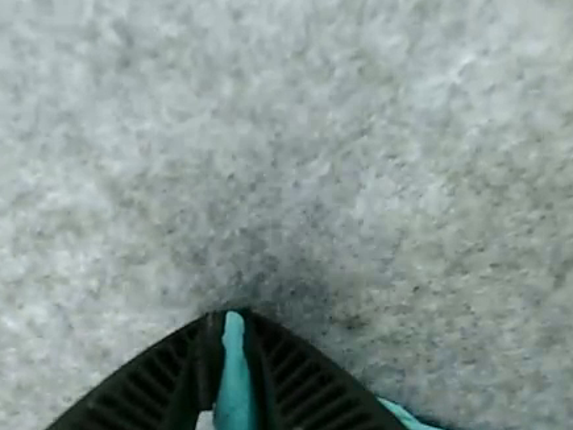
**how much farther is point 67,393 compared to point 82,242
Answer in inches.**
About 0.8 inches.

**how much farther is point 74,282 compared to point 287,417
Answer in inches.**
About 1.2 inches.

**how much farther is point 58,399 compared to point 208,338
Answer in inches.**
About 1.1 inches.

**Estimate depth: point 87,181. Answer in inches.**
About 4.5 inches.

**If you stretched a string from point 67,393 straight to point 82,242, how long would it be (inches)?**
About 1.7 inches.

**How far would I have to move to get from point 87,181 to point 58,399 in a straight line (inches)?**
About 2.4 inches.

